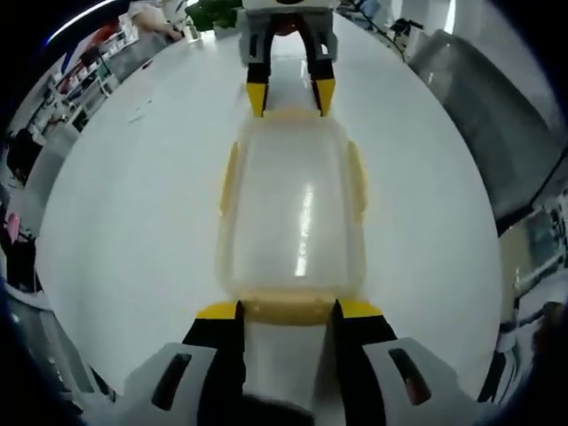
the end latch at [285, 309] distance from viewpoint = 5 in
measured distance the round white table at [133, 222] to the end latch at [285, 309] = 7 in
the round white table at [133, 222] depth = 6 in
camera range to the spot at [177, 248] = 6 in
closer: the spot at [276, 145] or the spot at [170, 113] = the spot at [276, 145]
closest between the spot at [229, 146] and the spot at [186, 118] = the spot at [229, 146]
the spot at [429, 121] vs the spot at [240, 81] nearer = the spot at [429, 121]
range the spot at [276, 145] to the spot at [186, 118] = 6 in
